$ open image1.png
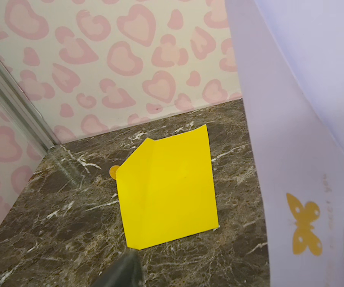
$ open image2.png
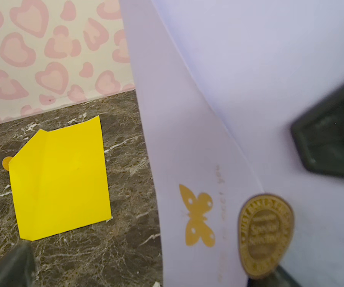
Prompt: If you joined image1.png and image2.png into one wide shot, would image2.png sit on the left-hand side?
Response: no

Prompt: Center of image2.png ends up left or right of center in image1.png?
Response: right

